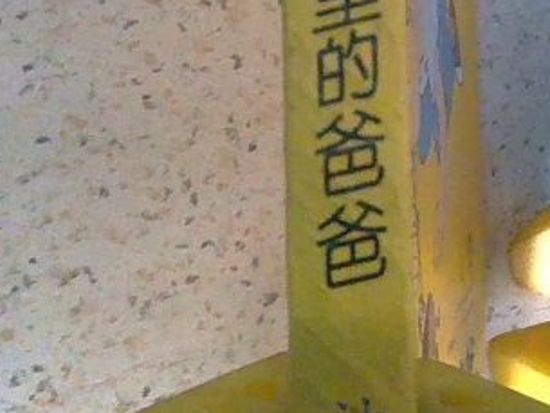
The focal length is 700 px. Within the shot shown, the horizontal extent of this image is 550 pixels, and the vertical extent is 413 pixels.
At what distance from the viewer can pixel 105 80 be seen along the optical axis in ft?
0.527

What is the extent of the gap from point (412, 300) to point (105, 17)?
12.1cm

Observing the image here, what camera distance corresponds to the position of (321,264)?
63mm

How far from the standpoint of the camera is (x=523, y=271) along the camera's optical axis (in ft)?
0.645

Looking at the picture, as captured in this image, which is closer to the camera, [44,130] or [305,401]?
[305,401]

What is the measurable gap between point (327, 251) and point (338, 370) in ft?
0.035

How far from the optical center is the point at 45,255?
0.157 metres

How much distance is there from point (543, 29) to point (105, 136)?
5.49 inches

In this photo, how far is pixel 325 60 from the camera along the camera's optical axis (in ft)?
0.203

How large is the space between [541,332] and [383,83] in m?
0.108

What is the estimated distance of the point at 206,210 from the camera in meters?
0.171

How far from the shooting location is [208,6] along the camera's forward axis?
16.9 cm

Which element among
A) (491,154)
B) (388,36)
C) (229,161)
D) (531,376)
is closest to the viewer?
(388,36)

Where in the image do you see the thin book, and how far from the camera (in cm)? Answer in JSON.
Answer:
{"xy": [345, 69], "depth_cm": 6.2}

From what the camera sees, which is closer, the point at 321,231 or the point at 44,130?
the point at 321,231

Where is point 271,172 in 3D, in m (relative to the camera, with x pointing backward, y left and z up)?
(-0.177, 0.001, 0.009)

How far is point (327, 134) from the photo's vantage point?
6.2 cm

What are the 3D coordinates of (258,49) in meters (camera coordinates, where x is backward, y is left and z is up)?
(-0.175, 0.004, 0.039)
